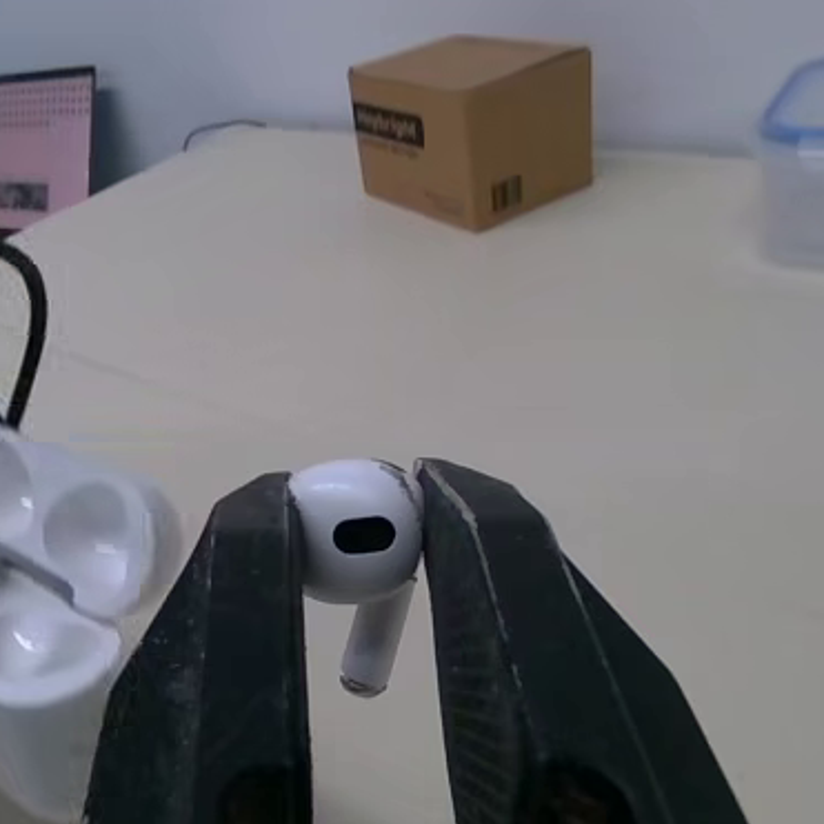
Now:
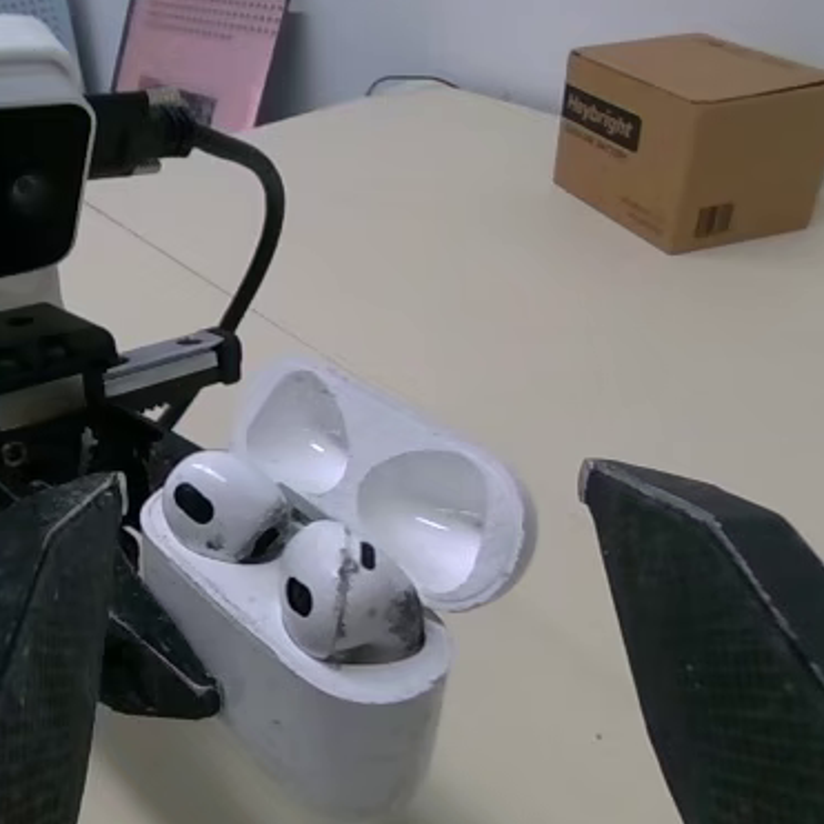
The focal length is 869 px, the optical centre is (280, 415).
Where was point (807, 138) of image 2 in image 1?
[566, 105]
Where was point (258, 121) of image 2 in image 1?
[90, 192]
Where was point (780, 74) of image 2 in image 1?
[529, 54]
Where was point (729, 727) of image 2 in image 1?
on the gripper
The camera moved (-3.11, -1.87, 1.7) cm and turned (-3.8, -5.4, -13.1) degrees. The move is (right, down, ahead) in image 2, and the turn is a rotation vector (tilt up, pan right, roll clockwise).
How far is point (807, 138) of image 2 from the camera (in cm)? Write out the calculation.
Same point in image 1: (566, 105)
Lens distortion: too large to triangulate
Depth by eye ~ 49.8 cm
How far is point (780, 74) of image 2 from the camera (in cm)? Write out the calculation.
Same point in image 1: (529, 54)
Lens distortion: too large to triangulate
Depth by eye ~ 49.9 cm
